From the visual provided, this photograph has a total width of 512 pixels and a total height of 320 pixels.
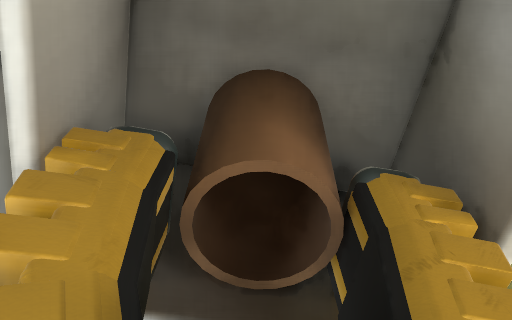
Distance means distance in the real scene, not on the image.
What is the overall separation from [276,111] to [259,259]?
4.1cm

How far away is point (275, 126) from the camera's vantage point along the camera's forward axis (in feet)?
0.399

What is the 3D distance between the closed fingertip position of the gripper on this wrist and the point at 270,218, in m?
0.031

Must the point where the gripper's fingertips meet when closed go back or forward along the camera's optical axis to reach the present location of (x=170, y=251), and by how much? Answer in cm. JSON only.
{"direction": "forward", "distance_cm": 2.0}

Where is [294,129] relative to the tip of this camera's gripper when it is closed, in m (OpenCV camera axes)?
(0.010, -0.024, 0.006)

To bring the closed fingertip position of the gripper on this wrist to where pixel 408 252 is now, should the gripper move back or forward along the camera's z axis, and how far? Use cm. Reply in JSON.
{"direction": "back", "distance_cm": 2.5}

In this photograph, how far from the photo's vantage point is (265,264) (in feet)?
0.428

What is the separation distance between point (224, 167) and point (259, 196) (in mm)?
52

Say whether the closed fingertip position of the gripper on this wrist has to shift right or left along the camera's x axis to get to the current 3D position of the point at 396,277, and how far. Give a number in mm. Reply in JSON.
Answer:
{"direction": "right", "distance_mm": 26}

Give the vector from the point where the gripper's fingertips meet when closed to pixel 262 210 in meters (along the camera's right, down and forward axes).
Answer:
(0.002, 0.000, 0.034)

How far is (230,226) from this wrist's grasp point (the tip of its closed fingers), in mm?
25

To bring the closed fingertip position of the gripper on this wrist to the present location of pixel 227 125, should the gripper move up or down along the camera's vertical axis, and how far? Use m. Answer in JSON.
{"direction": "up", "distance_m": 0.025}

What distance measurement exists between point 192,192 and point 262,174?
0.200 ft

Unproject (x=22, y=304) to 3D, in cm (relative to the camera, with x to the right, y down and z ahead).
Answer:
(-3.2, 2.0, 6.5)

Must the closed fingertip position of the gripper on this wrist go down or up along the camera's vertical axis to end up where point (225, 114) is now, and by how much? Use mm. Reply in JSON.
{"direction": "up", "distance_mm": 29}

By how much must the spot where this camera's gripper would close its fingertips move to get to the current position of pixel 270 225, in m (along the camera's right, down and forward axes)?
(0.004, 0.004, 0.028)

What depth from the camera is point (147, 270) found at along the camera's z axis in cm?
9.7

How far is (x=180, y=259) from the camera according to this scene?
0.135 m

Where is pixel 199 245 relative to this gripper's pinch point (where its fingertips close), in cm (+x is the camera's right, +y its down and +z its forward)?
(-1.4, 0.6, 0.4)

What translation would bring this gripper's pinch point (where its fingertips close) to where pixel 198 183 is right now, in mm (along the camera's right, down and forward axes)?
(-13, -11, -7)
